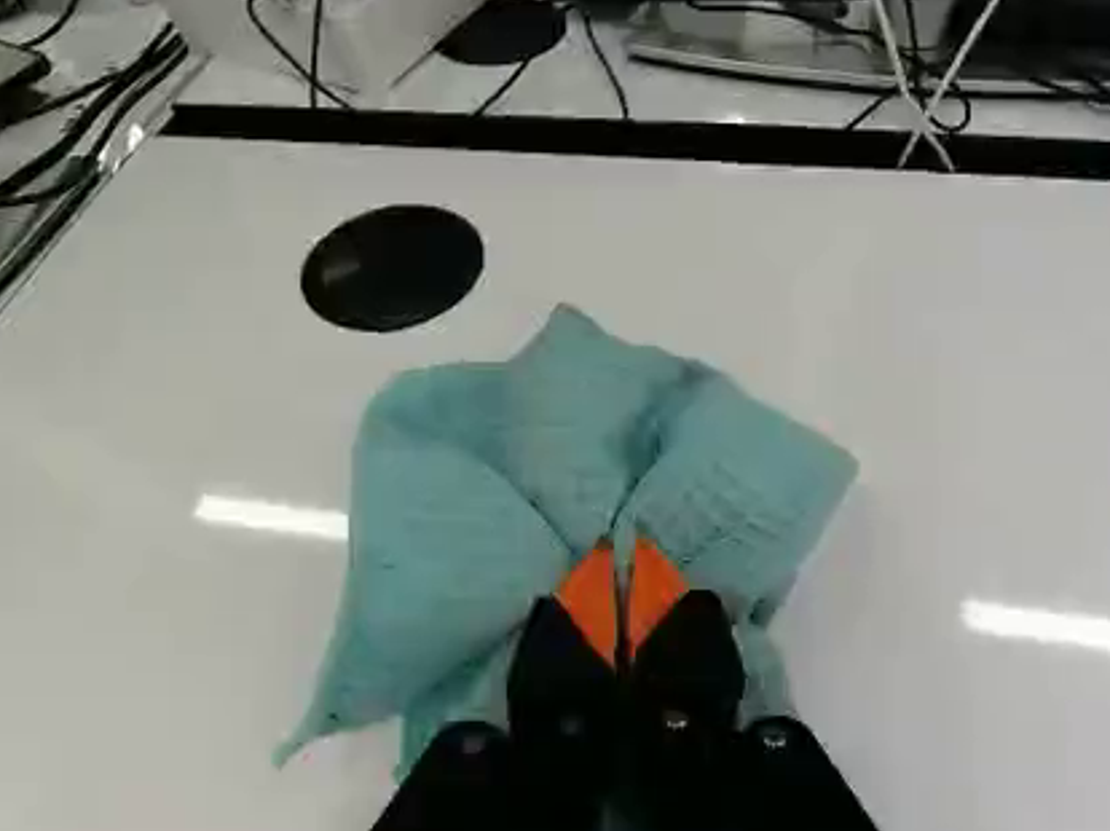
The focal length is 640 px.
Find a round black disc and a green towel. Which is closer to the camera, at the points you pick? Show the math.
Round black disc: at (395, 269), depth ≈ 30.6 cm
Green towel: at (457, 521), depth ≈ 20.0 cm
Compare the depths: 20.0 < 30.6
Closer to the camera: green towel
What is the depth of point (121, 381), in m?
0.275
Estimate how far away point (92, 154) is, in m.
0.413
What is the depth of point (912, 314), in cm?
28.2
